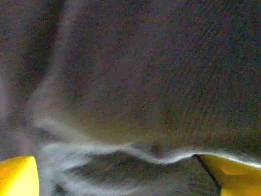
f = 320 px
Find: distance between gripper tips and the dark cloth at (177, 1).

0.052m

